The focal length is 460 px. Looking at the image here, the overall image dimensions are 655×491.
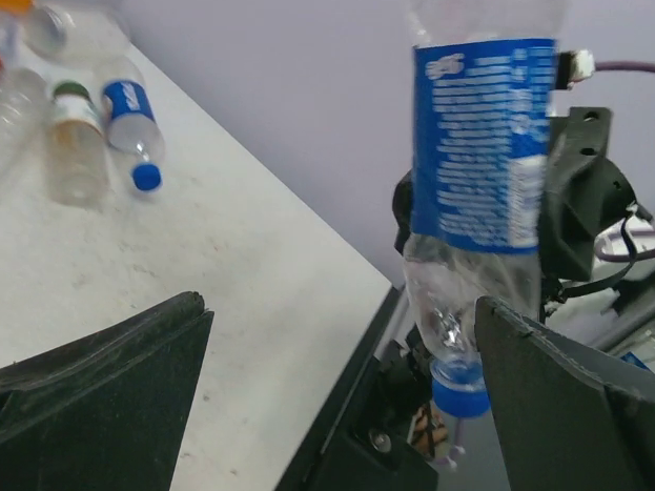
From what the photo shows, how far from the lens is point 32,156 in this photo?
49.2 cm

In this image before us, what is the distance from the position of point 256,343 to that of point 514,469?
0.415 metres

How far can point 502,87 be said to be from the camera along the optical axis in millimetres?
153

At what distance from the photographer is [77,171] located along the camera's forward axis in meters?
0.455

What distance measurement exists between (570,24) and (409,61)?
23.7cm

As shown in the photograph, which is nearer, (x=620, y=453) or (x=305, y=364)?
(x=620, y=453)

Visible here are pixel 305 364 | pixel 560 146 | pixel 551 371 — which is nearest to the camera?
pixel 551 371

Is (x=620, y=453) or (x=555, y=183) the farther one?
(x=555, y=183)

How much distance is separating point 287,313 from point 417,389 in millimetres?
181

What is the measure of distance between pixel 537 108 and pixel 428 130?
39 millimetres

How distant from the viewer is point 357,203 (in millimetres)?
820

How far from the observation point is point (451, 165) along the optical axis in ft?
0.550

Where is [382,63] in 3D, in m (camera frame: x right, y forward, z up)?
(0.089, 0.732, 0.293)

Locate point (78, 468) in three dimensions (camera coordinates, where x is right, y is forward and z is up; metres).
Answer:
(-0.045, 0.084, -0.040)

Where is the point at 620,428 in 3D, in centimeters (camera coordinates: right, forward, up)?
(4.3, 6.3, -2.7)

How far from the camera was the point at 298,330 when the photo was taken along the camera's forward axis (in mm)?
556

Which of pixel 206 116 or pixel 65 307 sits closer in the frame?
pixel 65 307

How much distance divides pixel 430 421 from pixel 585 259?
0.435 m

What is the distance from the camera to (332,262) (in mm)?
716

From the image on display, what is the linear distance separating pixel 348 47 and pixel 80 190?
475 mm

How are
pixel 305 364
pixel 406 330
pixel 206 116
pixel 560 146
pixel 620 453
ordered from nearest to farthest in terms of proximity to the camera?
pixel 620 453 < pixel 560 146 < pixel 305 364 < pixel 406 330 < pixel 206 116

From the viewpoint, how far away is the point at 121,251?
1.563ft

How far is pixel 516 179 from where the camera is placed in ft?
0.522
